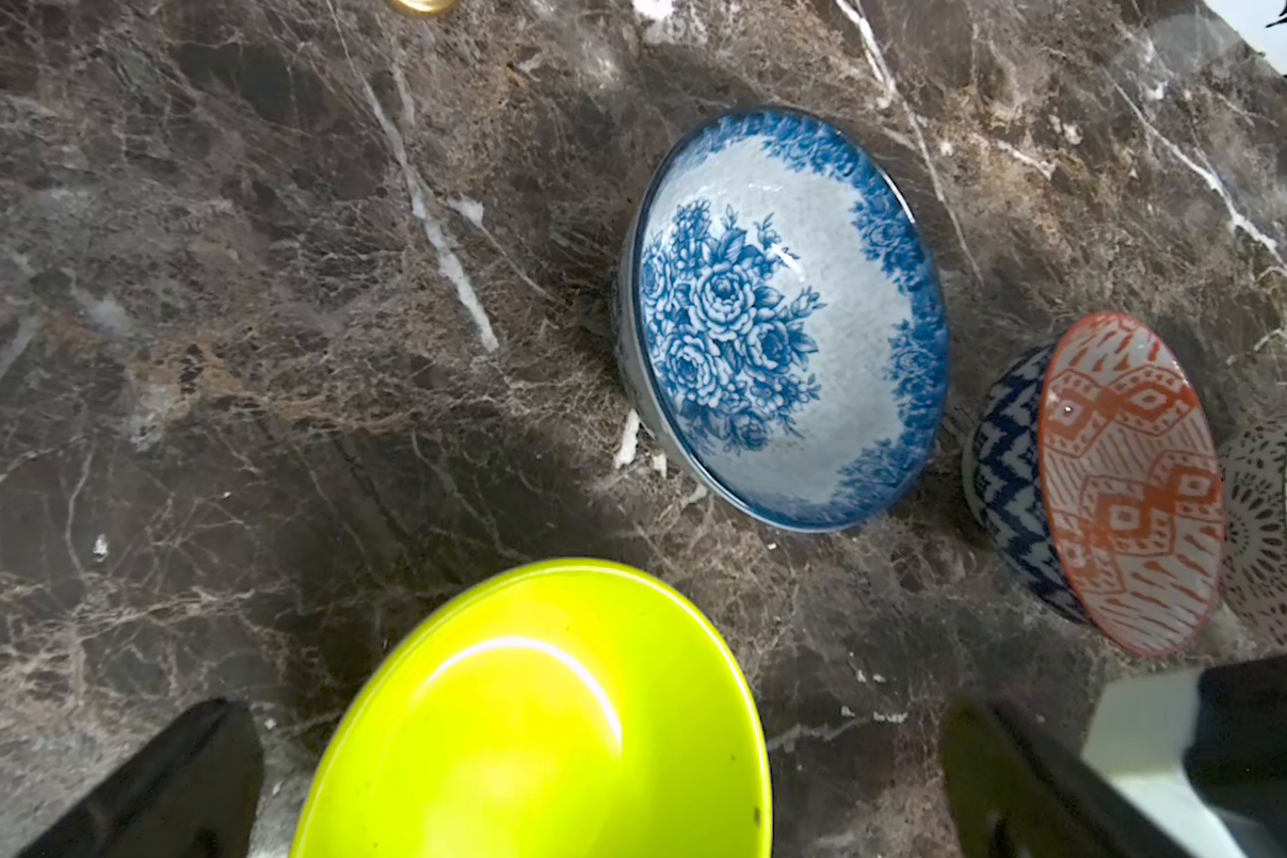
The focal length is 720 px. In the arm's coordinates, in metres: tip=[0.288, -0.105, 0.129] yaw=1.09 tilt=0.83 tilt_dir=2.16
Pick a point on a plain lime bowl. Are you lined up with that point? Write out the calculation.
Plain lime bowl: pixel (536, 821)
Where the gripper would land if lowered vertically: (400, 619)
Error right in the image ≈ 0.037 m
Error up in the image ≈ -0.049 m
Image right, in the arm's axes = (cos(yaw), sin(yaw)) = (cos(1.09), sin(1.09)) = (0.462, 0.887)
Image up, in the arm's axes = (-sin(yaw), cos(yaw)) = (-0.887, 0.462)
Move = error right × image right + error up × image up = 0.037 × (0.462, 0.887) + (-0.049) × (-0.887, 0.462) = (0.061, 0.010) m
New position = tip + move = (0.288, -0.105) + (0.061, 0.010) = (0.349, -0.095) m
Distance to move = √(0.061² + 0.010²) = 0.062 m
Lined up (within 0.02 m)? 0.062 ≥ 0.02, so no
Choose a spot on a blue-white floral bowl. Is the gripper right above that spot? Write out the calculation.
Blue-white floral bowl: pixel (778, 310)
Where the gripper would land if lowered vertically: (400, 619)
Error right in the image ≈ 0.121 m
Error up in the image ≈ 0.092 m
Image right, in the arm's axes = (cos(yaw), sin(yaw)) = (cos(1.09), sin(1.09)) = (0.462, 0.887)
Image up, in the arm's axes = (-sin(yaw), cos(yaw)) = (-0.887, 0.462)
Move = error right × image right + error up × image up = 0.121 × (0.462, 0.887) + 0.092 × (-0.887, 0.462) = (-0.026, 0.150) m
New position = tip + move = (0.288, -0.105) + (-0.026, 0.150) = (0.262, 0.045) m
Distance to move = √((-0.026)² + 0.150²) = 0.152 m
Lined up (within 0.02 m)? 0.152 ≥ 0.02, so no
